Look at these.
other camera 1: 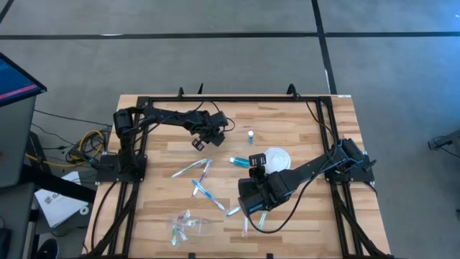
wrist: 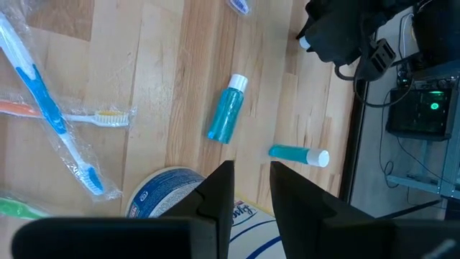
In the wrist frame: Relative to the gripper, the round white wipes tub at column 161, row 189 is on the left.
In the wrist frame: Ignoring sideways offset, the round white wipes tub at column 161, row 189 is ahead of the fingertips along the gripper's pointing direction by 9.5 cm.
